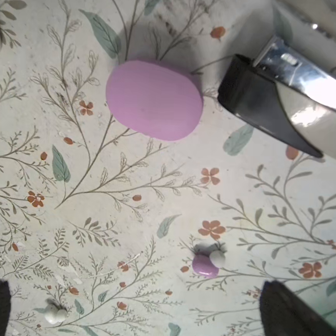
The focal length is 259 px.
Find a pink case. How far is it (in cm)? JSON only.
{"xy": [153, 101], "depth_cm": 15.2}
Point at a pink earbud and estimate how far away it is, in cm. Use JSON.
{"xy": [204, 266], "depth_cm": 20.9}
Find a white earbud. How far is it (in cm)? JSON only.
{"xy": [55, 314], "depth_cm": 30.6}
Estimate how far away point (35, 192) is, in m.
0.24
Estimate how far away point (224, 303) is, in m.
0.24
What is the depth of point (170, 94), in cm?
14.8
